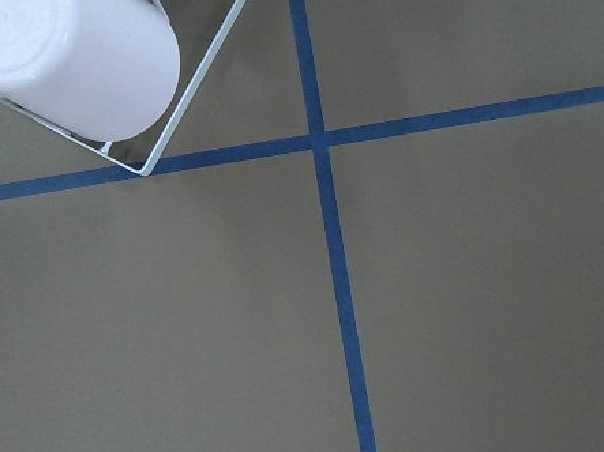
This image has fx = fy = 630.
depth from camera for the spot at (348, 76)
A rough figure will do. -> 40 centimetres.
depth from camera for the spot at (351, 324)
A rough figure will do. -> 39 centimetres.
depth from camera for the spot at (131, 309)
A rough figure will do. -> 40 centimetres.
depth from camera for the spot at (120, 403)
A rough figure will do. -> 40 centimetres.
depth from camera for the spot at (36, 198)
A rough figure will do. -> 41 centimetres.
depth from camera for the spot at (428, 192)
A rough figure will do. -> 40 centimetres.
